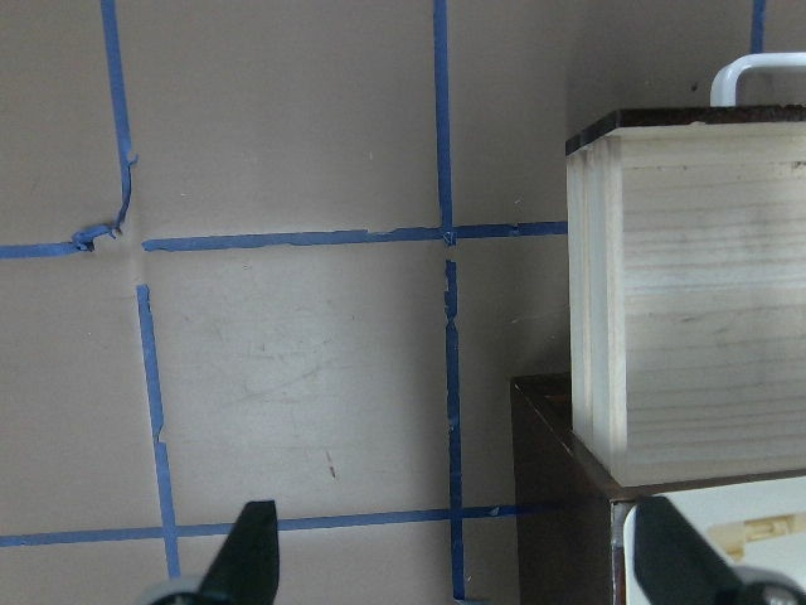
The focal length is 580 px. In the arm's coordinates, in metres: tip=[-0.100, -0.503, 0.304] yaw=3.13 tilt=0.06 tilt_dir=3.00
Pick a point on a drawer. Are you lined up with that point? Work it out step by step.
Drawer: pixel (693, 304)
Going straight down, the gripper lands at: (402, 329)
Gap right in the picture ≈ 0.173 m
Gap up in the picture ≈ 0.030 m
Picture right, in the arm's axes = (cos(yaw), sin(yaw)) = (cos(3.13), sin(3.13)) = (-1.000, 0.012)
Picture up, in the arm's axes = (-sin(yaw), cos(yaw)) = (-0.012, -1.000)
Move = gap right × picture right + gap up × picture up = 0.173 × (-1.000, 0.012) + 0.030 × (-0.012, -1.000) = (-0.173, -0.028) m
Goal = tip + move = (-0.100, -0.503) + (-0.173, -0.028) = (-0.273, -0.531) m
Length of the move = √((-0.173)² + (-0.028)²) = 0.175 m
Lined up (within 0.02 m)? 0.175 ≥ 0.02, so no
